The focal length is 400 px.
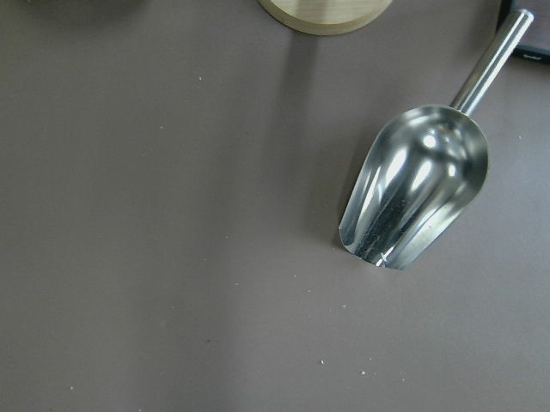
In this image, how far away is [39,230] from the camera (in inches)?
14.08

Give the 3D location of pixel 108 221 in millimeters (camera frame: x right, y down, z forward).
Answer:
(-151, 15, 359)

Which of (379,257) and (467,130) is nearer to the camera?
(467,130)

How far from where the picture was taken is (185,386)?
362 millimetres

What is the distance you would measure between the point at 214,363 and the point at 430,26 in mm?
367

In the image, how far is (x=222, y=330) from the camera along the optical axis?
14.28 inches

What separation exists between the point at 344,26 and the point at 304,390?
0.332 meters

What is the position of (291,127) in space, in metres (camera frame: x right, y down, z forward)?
(0.014, -0.071, 0.363)

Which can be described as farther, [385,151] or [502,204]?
[502,204]

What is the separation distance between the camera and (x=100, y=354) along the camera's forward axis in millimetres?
360

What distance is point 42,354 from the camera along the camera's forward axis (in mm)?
358

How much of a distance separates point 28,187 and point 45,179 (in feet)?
0.056

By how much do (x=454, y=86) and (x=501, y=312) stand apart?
0.215 metres

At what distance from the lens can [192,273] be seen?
0.362 meters

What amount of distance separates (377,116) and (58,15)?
302 mm

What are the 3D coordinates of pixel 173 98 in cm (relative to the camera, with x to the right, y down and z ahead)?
(-9.3, -9.6, 35.9)

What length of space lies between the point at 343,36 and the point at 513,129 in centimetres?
18.0

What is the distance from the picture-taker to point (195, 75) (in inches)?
14.17

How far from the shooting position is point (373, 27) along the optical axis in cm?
36.3

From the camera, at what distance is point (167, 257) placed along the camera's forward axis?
36.1 cm

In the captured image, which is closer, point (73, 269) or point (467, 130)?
point (467, 130)
